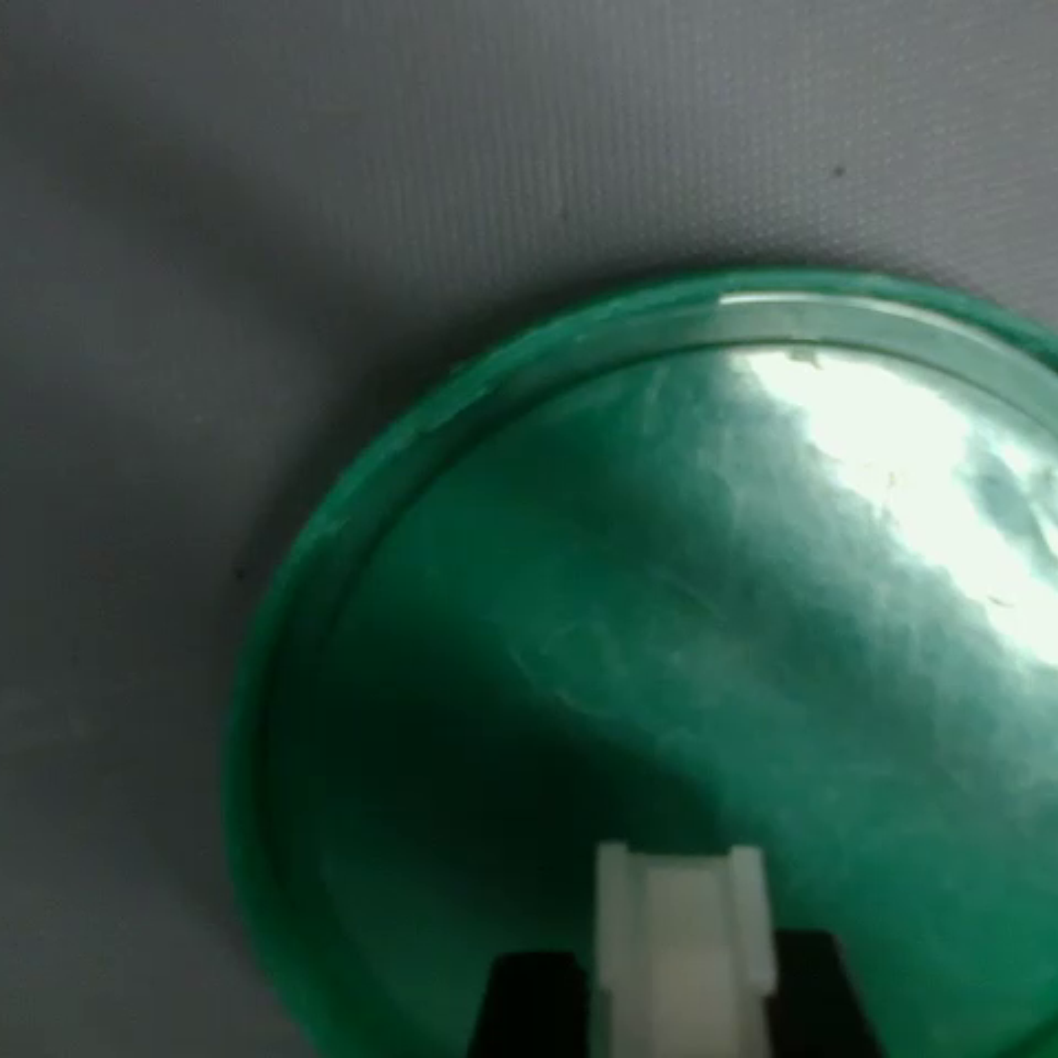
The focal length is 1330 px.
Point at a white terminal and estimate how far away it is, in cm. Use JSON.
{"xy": [684, 942], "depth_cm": 9.0}
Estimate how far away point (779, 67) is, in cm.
10.2
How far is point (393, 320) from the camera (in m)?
0.106
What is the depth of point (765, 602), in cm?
11.4
